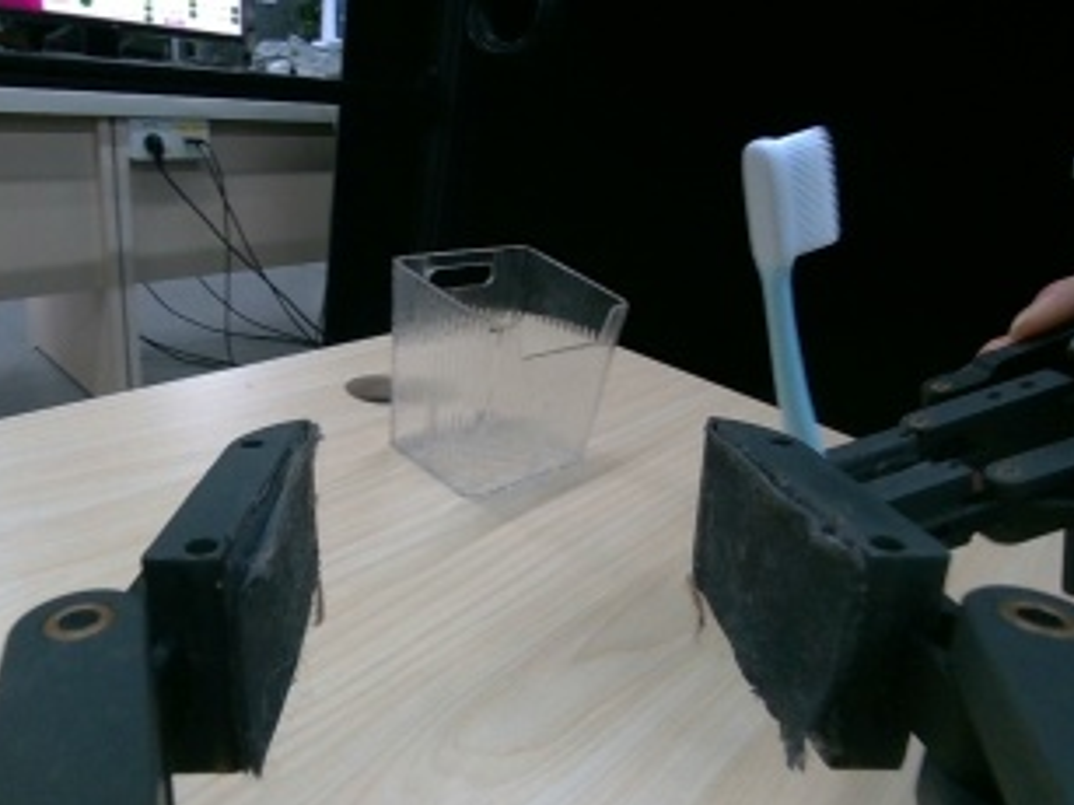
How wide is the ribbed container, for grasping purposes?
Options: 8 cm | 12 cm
12 cm
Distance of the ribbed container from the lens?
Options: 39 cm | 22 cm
39 cm
